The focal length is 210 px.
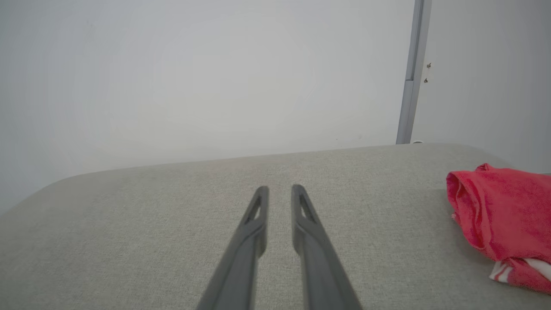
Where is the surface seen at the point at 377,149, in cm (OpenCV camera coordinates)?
(20.5, -0.9, 42.5)

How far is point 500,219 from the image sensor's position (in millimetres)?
201

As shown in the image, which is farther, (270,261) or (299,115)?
(299,115)

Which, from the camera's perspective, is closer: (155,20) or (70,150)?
(155,20)

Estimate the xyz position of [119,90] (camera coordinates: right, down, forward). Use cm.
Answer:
(-43.3, -17.8, 58.0)

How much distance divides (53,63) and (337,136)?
0.81 metres

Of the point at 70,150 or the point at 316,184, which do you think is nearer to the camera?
the point at 316,184

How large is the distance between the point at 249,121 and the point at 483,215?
524mm

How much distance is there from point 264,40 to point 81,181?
1.912 feet

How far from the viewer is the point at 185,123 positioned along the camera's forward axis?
0.62 metres

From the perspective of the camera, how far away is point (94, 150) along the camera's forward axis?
677mm

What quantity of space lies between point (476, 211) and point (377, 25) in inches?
17.72

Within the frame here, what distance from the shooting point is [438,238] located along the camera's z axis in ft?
0.76

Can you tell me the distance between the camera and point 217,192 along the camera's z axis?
35.7 cm

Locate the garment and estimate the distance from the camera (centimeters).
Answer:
(504,215), 20.2 centimeters

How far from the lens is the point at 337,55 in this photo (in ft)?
1.72

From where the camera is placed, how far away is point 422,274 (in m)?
0.20

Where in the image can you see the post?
[411,86]

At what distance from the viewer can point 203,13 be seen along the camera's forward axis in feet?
1.60
